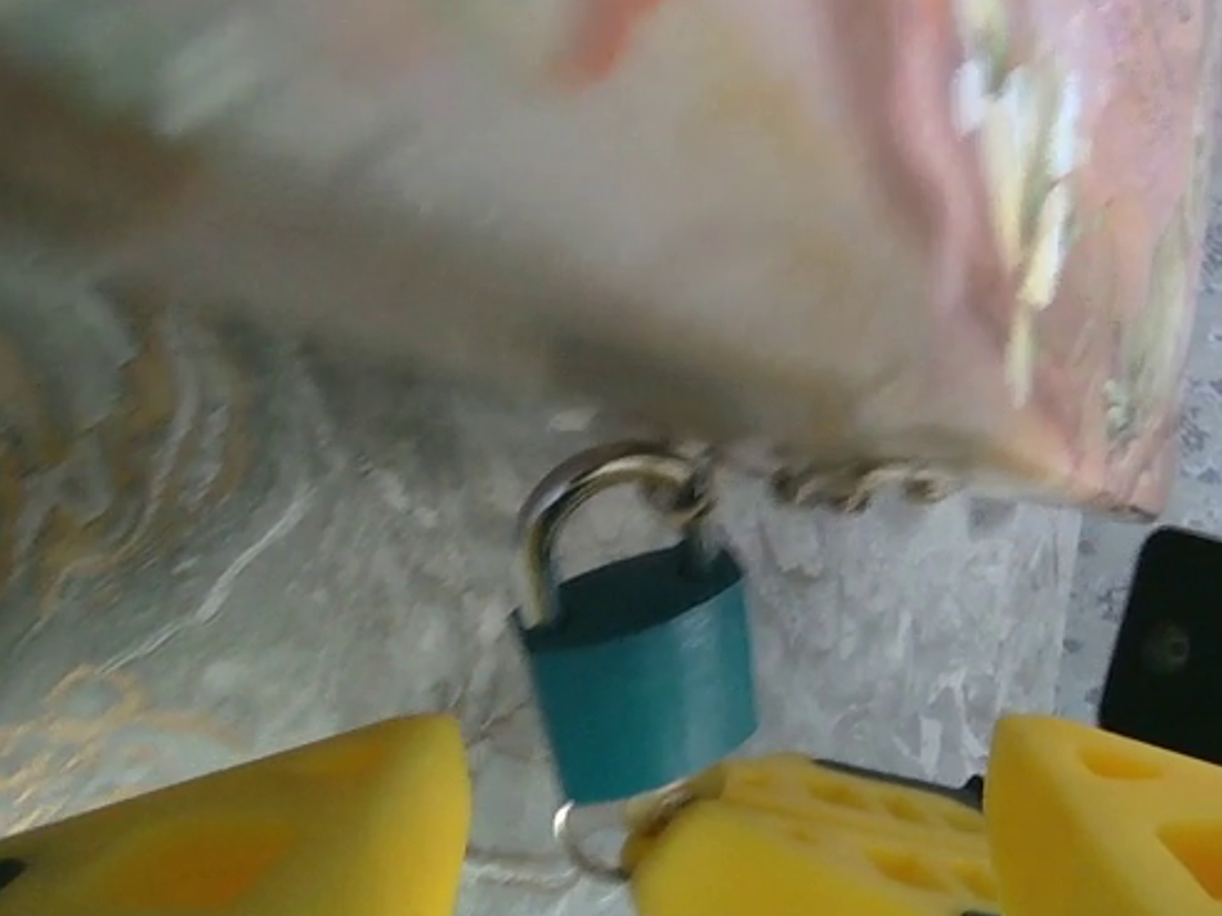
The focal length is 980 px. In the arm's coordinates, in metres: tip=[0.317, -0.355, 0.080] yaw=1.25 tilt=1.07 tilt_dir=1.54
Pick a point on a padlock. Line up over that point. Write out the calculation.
Padlock: pixel (638, 665)
Spot straight below the gripper: (538, 710)
Offset right in the picture ≈ 0.007 m
Offset up in the picture ≈ 0.004 m
Picture right, in the arm's axes = (cos(yaw), sin(yaw)) = (cos(1.25), sin(1.25)) = (0.315, 0.949)
Picture up, in the arm's axes = (-sin(yaw), cos(yaw)) = (-0.949, 0.315)
Move = offset right × picture right + offset up × picture up = 0.007 × (0.315, 0.949) + 0.004 × (-0.949, 0.315) = (-0.002, 0.008) m
New position = tip + move = (0.317, -0.355) + (-0.002, 0.008) = (0.315, -0.347) m
Length of the move = √((-0.002)² + 0.008²) = 0.008 m
Lined up before the move (within 0.02 m)? 0.008 < 0.02, so yes
